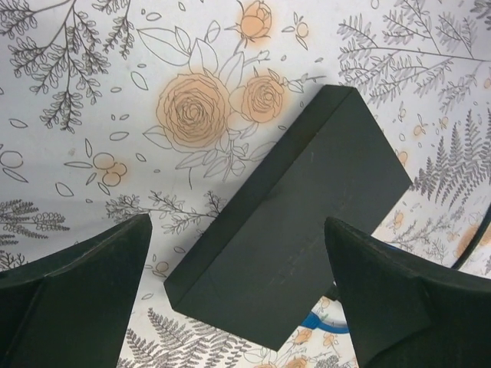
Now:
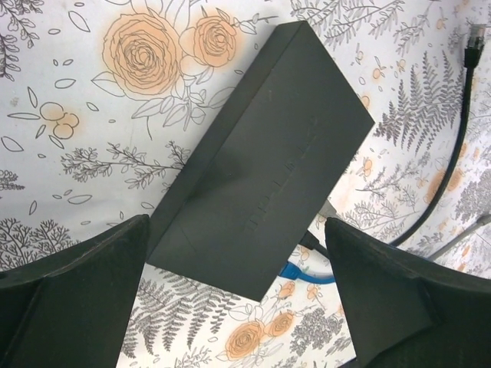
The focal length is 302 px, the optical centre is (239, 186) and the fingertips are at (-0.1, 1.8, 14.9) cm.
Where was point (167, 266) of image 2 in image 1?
[193, 313]
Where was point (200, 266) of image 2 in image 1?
[223, 314]
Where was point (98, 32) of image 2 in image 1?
[155, 90]
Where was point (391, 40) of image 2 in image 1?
[436, 98]
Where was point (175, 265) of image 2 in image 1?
[200, 312]
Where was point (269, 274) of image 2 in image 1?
[290, 325]
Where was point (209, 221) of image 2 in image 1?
[238, 272]
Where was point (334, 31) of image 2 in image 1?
[379, 90]
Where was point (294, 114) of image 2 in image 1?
[333, 174]
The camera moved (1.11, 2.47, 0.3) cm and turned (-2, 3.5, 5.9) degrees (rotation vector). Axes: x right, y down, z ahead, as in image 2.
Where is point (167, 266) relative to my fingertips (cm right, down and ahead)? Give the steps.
Match in image 1: (193, 313)
Lens distortion: small
Without the rotation = (193, 313) rotated by (2, -3.5, -5.9) degrees = (188, 307)
Shift in y = 307 − 266 = 41 px
Pixels from centre = 307 − 186 = 121 px
Depth = (focal length × move down − pixels from centre × move ahead) ÷ shift = (302 × 2.47 − 121 × 0.3) ÷ 41 = (745.94 − 36.3) ÷ 41 = 709.64 ÷ 41 = 17.3 cm
Right of the camera = (x − centre x) × depth ÷ focal length = (167 − 239) × 17.3 ÷ 302 = -4.1 cm
Down from the camera = (y − centre y) × depth ÷ focal length = (266 − 186) × 17.3 ÷ 302 = 4.6 cm
Offset = (right, down, depth) − fingertips = (-4.1, 4.6, 17.3) − (-0.1, 1.8, 14.9) = (-4.0, 2.8, 2.4) cm
Would the fingertips close on that exact spot? no
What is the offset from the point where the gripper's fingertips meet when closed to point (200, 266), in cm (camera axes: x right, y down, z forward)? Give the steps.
Match in image 1: (223, 314)
Lens distortion: small
Without the rotation = (223, 314) rotated by (2, -3.5, -5.9) degrees = (217, 304)
Shift in y = 304 − 266 = 38 px
Pixels from centre = 304 − 186 = 118 px
Depth = (focal length × move down − pixels from centre × move ahead) ÷ shift = (302 × 2.47 − 118 × 0.3) ÷ 38 = (745.94 − 35.4) ÷ 38 = 710.54 ÷ 38 = 18.7 cm
Right of the camera = (x − centre x) × depth ÷ focal length = (200 − 239) × 18.7 ÷ 302 = -2.4 cm
Down from the camera = (y − centre y) × depth ÷ focal length = (266 − 186) × 18.7 ÷ 302 = 5.0 cm
Offset = (right, down, depth) − fingertips = (-2.4, 5.0, 18.7) − (-0.1, 1.8, 14.9) = (-2.3, 3.2, 3.8) cm
Would the fingertips close on that exact spot? no
